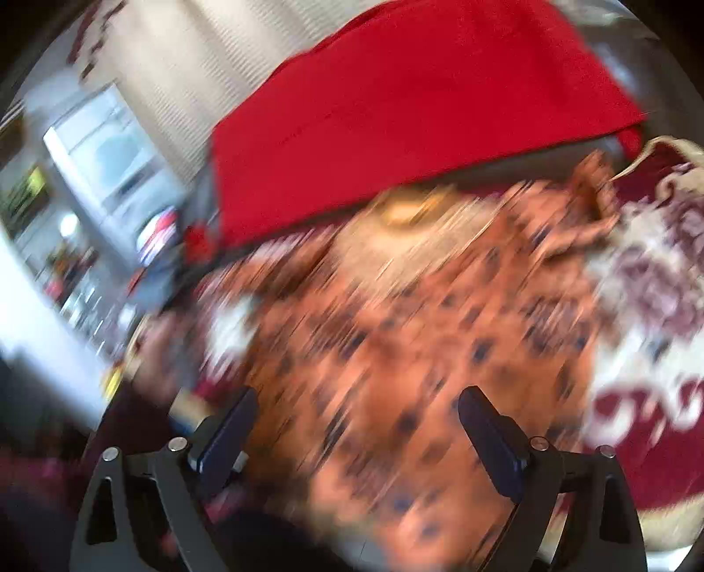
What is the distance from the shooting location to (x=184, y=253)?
271 mm

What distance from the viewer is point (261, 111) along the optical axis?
0.661 meters

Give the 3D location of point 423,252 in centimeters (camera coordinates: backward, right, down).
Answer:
(-30.9, 8.2, -6.3)

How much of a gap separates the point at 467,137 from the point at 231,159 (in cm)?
80.2

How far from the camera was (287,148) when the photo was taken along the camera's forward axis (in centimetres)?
65.0

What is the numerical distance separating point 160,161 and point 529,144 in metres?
1.634

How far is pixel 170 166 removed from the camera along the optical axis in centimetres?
110.3

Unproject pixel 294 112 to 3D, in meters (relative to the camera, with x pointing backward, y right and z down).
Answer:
(-0.596, -0.167, -0.534)

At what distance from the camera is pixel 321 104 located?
0.541 meters

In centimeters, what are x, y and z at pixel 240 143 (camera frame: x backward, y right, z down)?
(-75.5, -39.6, -56.1)

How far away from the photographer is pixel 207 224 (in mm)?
1017

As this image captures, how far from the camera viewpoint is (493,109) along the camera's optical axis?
33.3 cm

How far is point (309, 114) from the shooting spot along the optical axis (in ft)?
1.876

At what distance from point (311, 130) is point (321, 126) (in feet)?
0.117

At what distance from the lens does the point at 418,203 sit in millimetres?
379

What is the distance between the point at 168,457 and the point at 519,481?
0.107m
